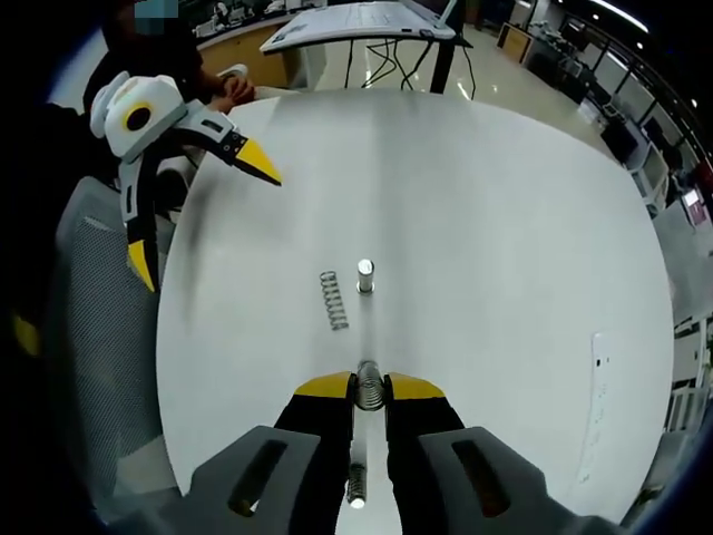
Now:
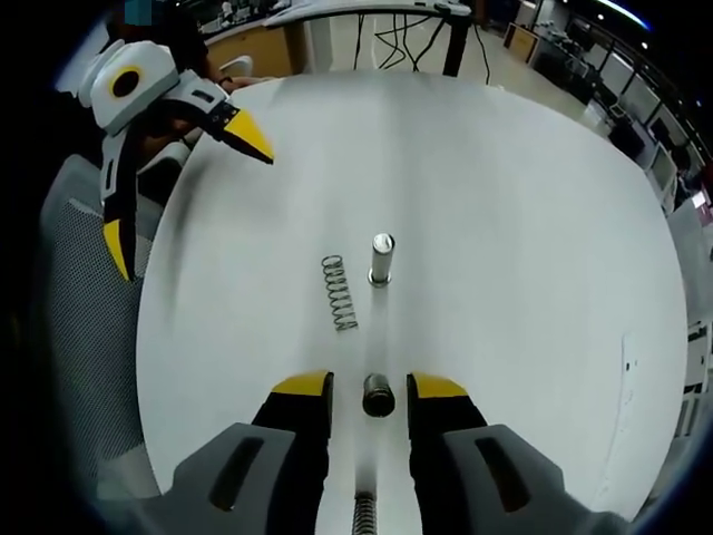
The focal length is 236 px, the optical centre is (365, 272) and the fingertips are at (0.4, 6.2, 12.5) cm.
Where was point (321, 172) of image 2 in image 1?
[318, 193]
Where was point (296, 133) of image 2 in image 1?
[296, 155]
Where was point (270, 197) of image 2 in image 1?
[274, 215]
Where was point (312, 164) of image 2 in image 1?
[310, 186]
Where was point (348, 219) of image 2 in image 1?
[340, 238]
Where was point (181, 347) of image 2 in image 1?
[199, 351]
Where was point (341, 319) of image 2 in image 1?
[336, 321]
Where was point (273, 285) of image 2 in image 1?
[280, 295]
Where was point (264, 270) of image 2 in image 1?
[272, 282]
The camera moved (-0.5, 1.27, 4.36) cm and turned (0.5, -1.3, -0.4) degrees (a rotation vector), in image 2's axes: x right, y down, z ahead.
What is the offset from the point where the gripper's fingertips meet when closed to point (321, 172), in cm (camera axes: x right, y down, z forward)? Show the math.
Match in image 1: (318, 193)
Lens distortion: too large to triangulate
Depth by eye ≈ 21.1 cm
Right of the camera ≈ -4.3 cm
Down from the camera ≈ -9.7 cm
From the fingertips = (right, down, depth) - fingertips = (-4.3, -9.7, 21.1) - (0.4, 6.2, 12.5) = (-4.7, -15.9, 8.6) cm
Between the fingers? no
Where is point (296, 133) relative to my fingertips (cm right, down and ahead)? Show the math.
Match in image 1: (296, 155)
Lens distortion: too large to triangulate
Depth by eye ≈ 23.3 cm
Right of the camera ≈ -8.0 cm
Down from the camera ≈ -16.3 cm
From the fingertips = (right, down, depth) - fingertips = (-8.0, -16.3, 23.3) - (0.4, 6.2, 12.5) = (-8.4, -22.5, 10.8) cm
Between the fingers? no
